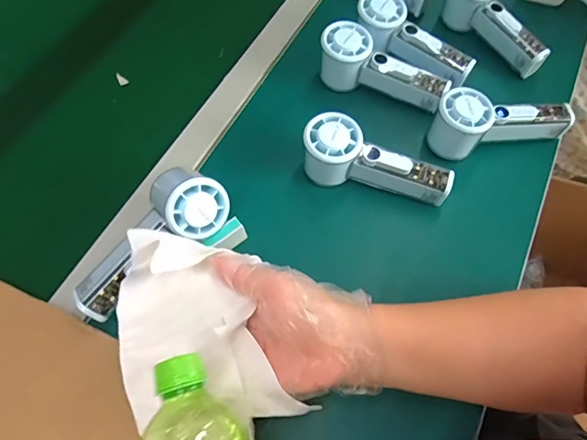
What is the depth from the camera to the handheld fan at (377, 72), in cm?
50.4
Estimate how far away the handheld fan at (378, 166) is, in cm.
44.4
